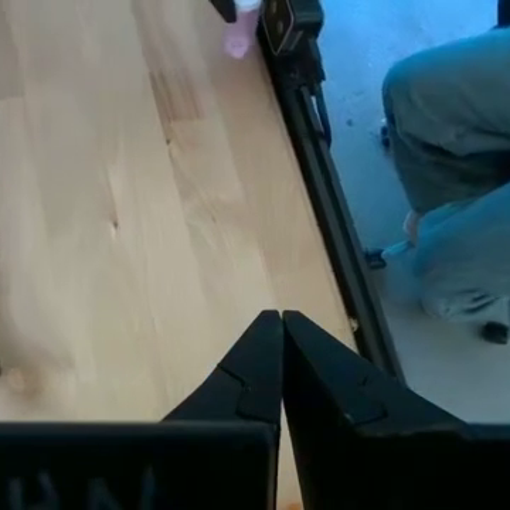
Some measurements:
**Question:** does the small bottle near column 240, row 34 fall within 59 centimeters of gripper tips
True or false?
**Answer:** True

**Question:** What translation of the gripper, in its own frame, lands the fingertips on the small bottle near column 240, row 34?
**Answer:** Left by 0.8 centimeters, then up by 9.8 centimeters, then forward by 28.6 centimeters

